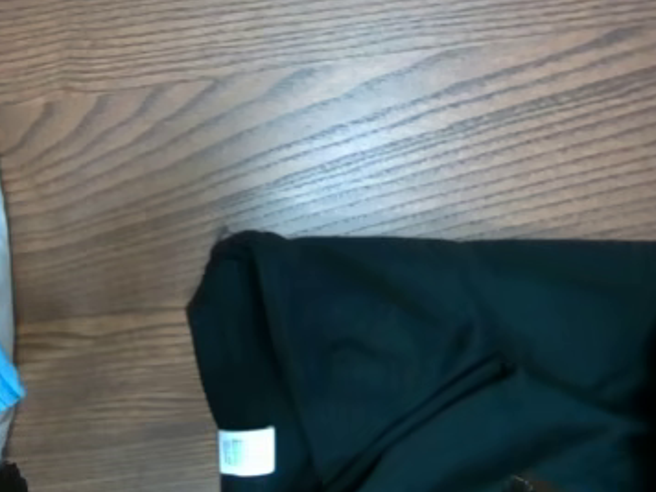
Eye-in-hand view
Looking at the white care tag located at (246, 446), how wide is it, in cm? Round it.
~3 centimetres

